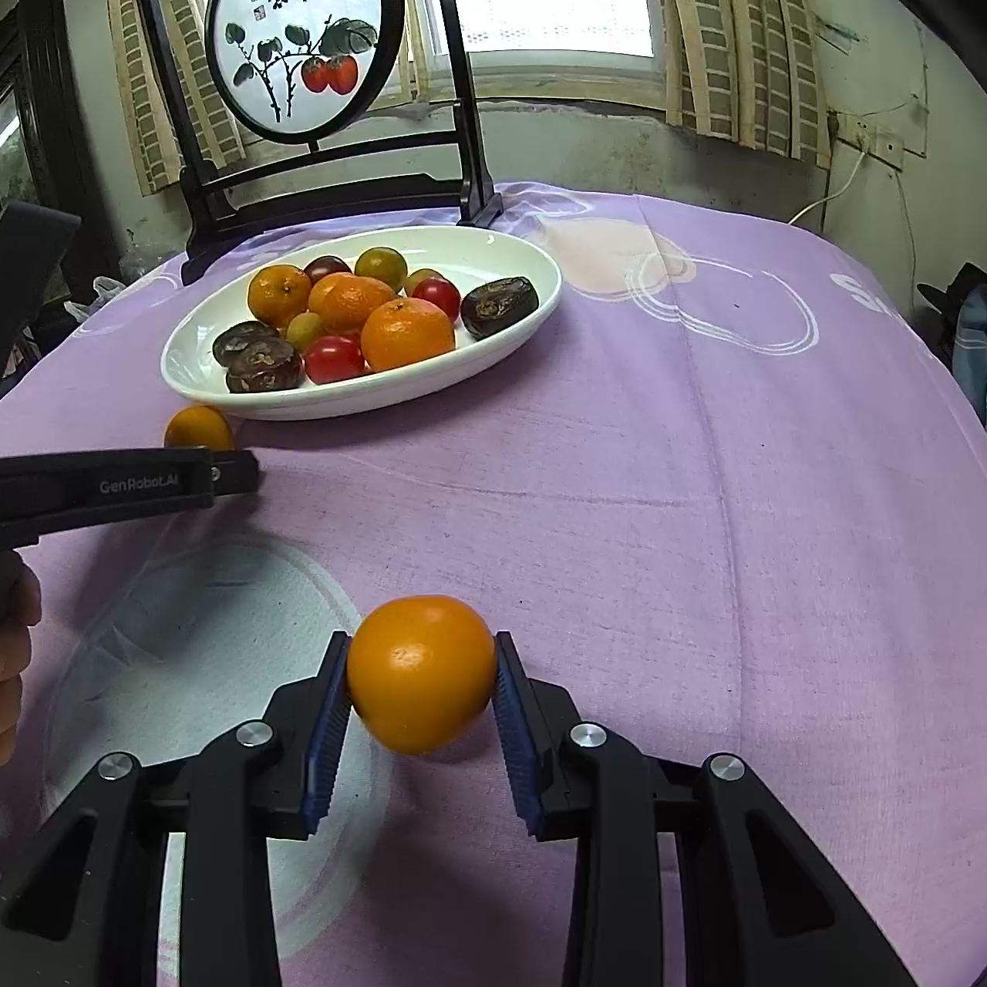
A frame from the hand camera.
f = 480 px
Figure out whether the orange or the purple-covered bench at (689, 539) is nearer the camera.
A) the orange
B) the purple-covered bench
A
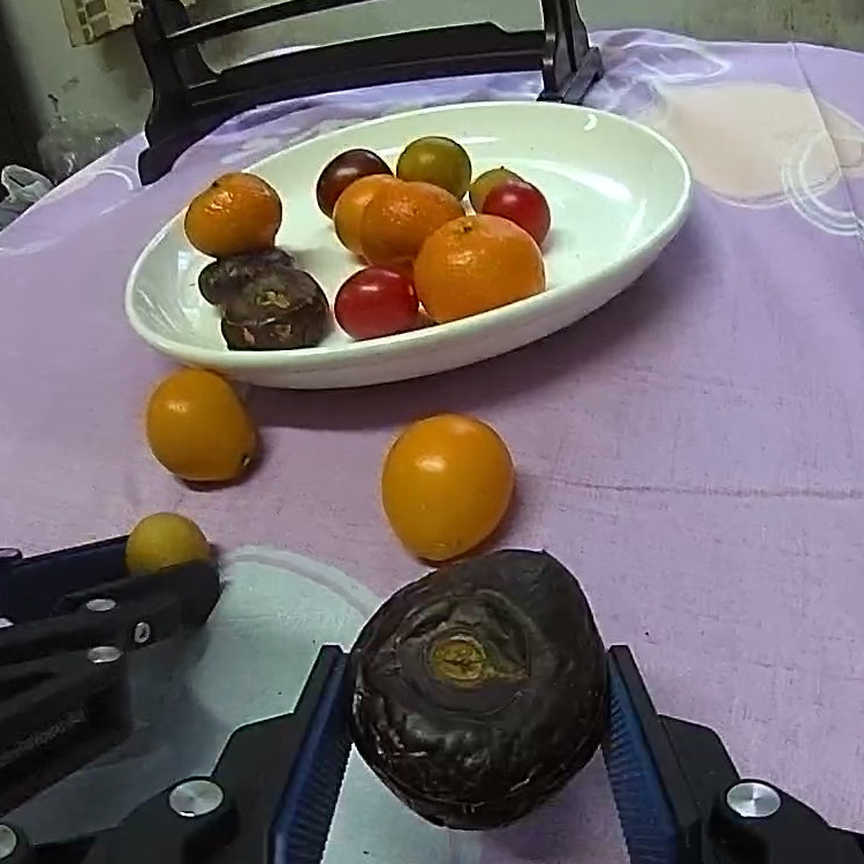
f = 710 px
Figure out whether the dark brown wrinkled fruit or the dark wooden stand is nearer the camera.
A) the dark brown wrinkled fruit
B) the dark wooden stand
A
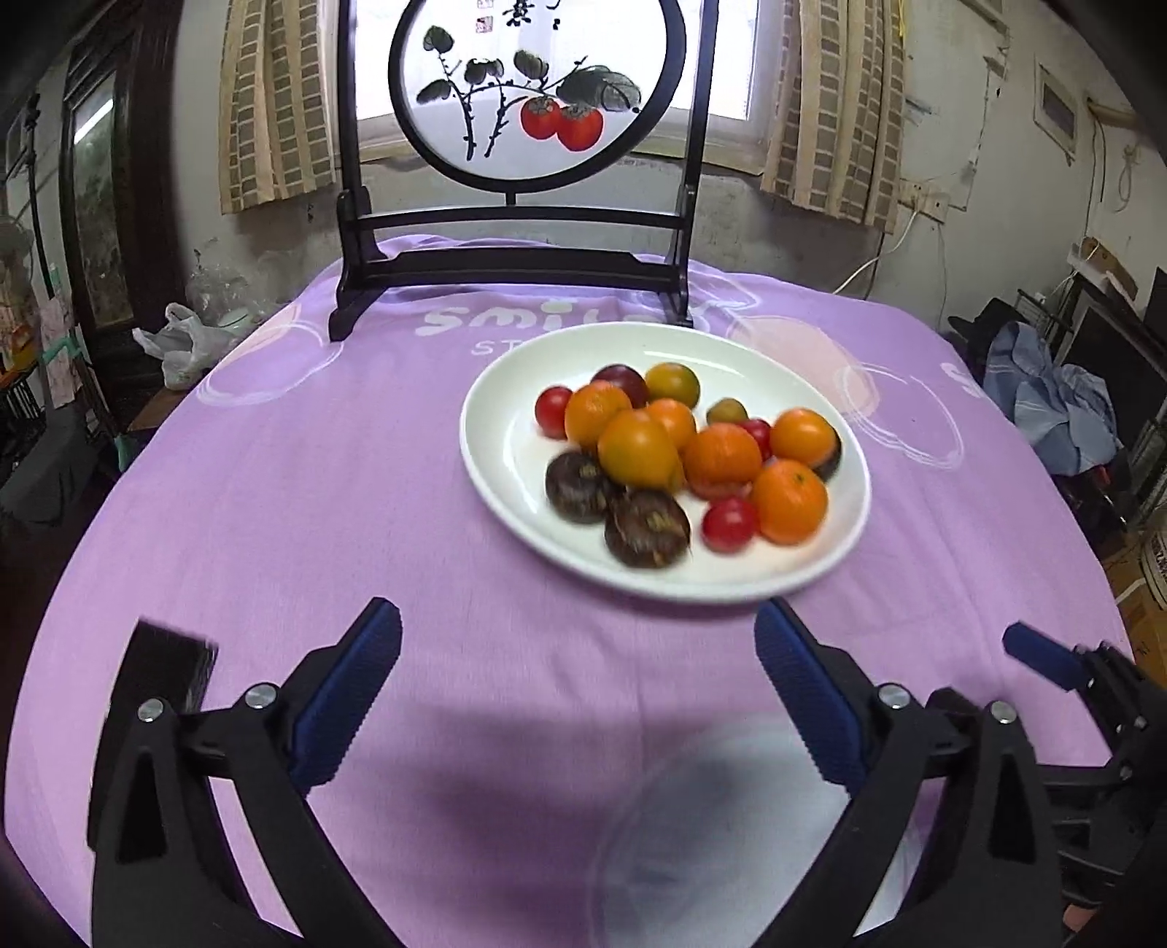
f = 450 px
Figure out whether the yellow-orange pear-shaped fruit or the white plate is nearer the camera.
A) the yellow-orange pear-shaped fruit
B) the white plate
A
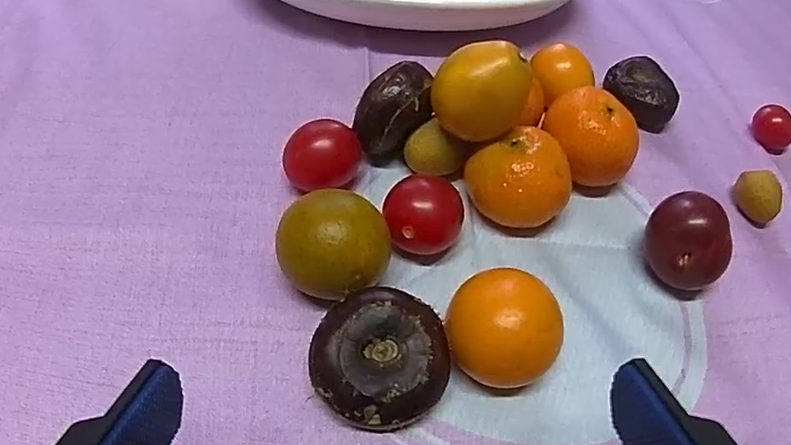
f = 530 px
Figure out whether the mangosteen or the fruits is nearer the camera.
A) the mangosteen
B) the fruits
A
